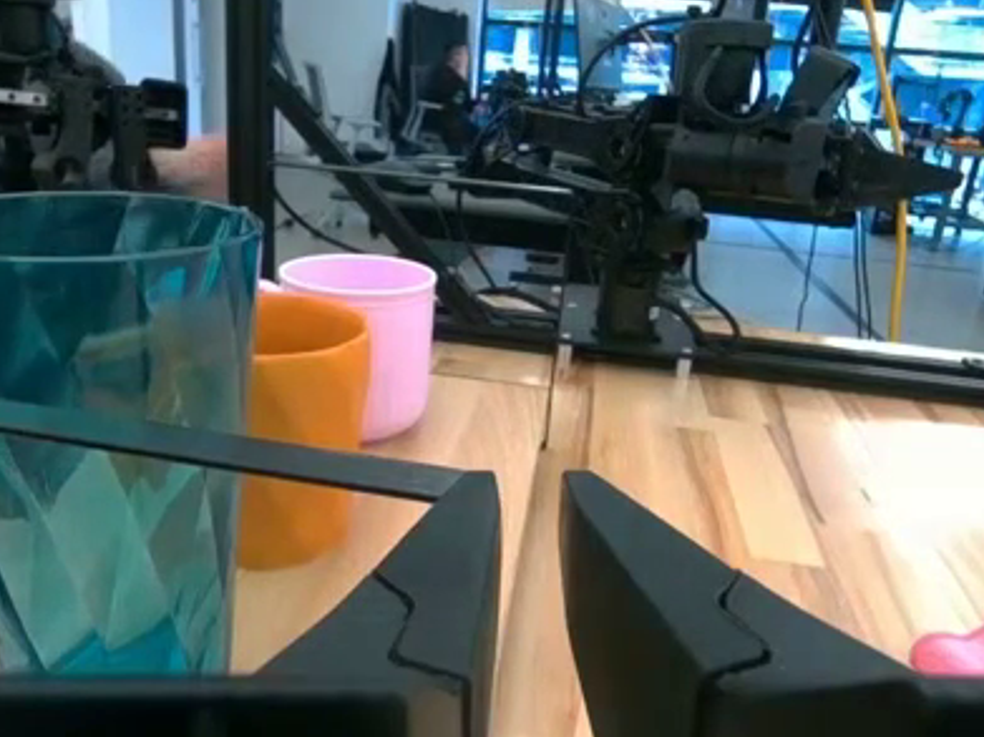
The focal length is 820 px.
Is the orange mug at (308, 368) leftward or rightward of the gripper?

Left.

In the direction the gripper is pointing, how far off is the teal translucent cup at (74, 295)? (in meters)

0.064 m.

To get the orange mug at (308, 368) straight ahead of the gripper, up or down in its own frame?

Down.

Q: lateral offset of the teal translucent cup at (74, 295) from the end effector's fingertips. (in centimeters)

9.0 cm left.

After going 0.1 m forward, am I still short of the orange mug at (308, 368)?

Yes.

